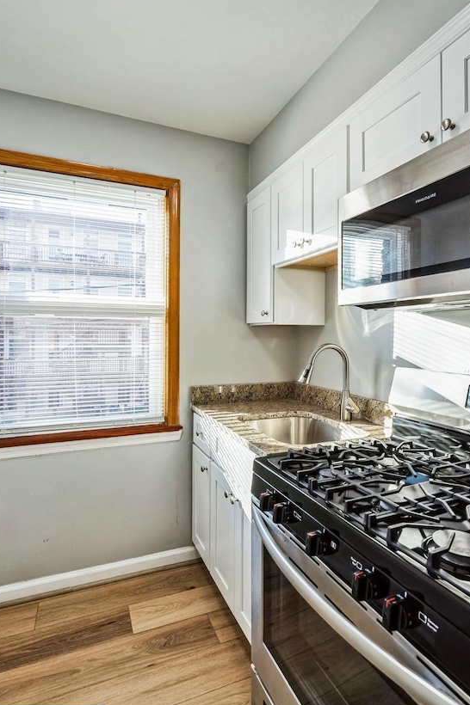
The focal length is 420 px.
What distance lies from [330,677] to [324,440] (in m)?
1.17

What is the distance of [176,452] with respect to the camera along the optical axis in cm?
257

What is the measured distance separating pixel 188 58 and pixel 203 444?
189cm

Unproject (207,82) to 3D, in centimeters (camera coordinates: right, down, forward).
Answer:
(-14, -134, 204)

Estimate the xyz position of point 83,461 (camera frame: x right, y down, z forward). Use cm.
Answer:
(-84, 60, 238)

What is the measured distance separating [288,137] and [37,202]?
1.38m

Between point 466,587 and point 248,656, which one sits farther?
point 248,656

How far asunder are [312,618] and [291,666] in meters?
0.23

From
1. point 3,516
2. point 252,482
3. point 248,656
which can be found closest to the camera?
point 252,482

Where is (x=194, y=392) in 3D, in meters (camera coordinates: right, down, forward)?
(-0.25, 0.24, 2.57)

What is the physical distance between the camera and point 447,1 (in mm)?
1262

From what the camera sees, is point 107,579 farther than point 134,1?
Yes

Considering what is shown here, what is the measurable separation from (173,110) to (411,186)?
5.37 feet

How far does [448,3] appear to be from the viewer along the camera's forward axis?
1.26 meters

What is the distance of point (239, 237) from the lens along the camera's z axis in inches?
105

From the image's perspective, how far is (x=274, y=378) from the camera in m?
2.75

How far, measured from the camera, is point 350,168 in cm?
157

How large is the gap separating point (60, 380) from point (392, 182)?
1903 mm

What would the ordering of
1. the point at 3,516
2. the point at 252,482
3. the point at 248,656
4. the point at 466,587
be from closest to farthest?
the point at 466,587, the point at 252,482, the point at 248,656, the point at 3,516

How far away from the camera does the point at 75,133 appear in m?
2.28

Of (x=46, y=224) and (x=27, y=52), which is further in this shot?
(x=46, y=224)

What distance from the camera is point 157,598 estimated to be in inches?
87.6

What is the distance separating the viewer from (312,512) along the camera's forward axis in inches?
42.3
